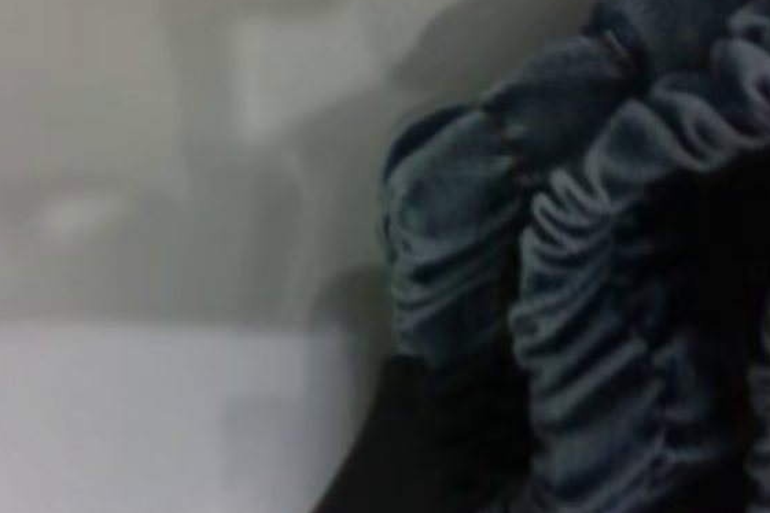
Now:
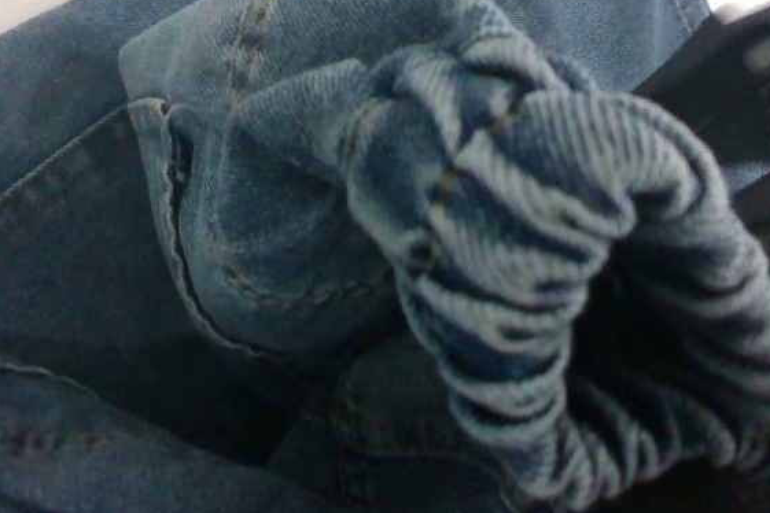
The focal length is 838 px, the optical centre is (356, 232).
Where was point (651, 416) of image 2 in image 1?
on the gripper
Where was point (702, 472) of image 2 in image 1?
on the gripper
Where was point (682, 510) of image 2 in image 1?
on the gripper
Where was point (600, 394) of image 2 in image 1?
on the gripper
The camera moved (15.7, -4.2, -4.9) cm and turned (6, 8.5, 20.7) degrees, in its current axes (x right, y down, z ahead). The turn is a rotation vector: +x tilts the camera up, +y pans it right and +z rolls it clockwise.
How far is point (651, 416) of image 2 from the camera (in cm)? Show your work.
In image 1: it moves with the camera, so can't triangulate
Depth ≈ 11.0 cm
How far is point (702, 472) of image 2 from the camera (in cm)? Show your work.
In image 1: it moves with the camera, so can't triangulate
Depth ≈ 9.5 cm
